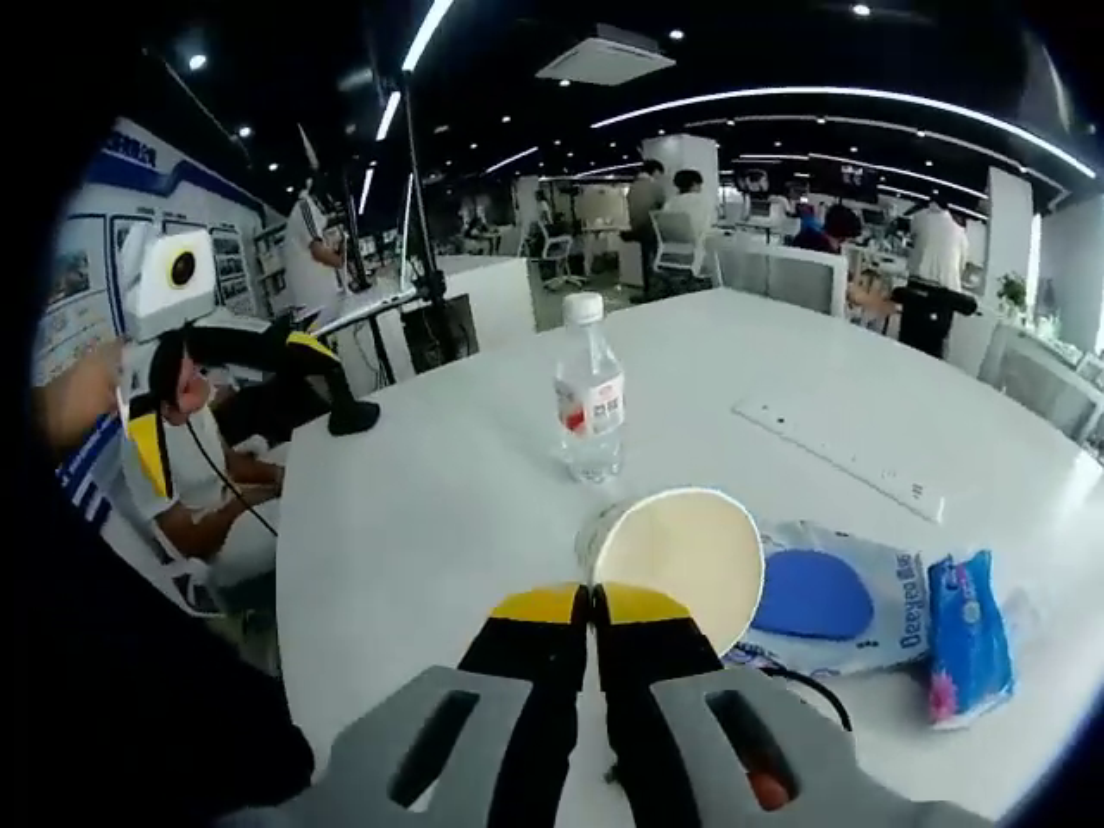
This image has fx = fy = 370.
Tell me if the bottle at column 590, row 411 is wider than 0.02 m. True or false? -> True
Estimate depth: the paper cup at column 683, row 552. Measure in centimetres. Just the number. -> 13.4
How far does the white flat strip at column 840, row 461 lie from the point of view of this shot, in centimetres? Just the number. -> 35.0
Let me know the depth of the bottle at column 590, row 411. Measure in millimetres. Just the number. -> 306
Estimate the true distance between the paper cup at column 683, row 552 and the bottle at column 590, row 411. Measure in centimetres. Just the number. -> 18.5
